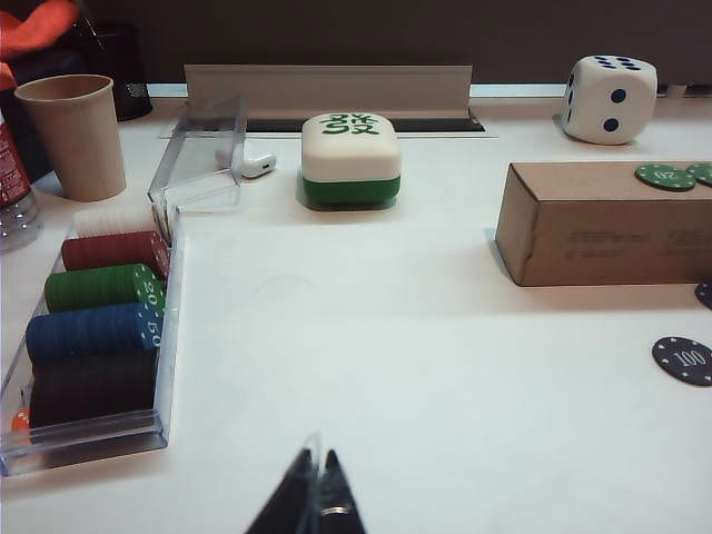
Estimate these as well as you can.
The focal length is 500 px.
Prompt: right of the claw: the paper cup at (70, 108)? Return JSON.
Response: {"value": false}

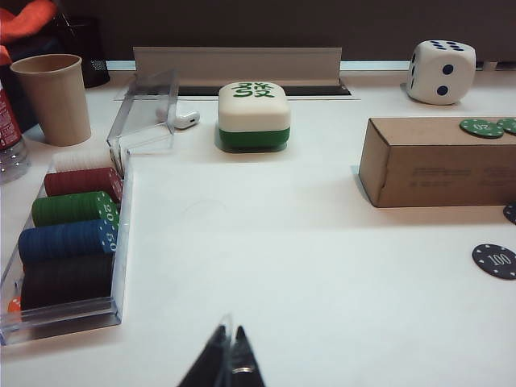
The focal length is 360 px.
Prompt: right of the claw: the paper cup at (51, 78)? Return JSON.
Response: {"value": false}

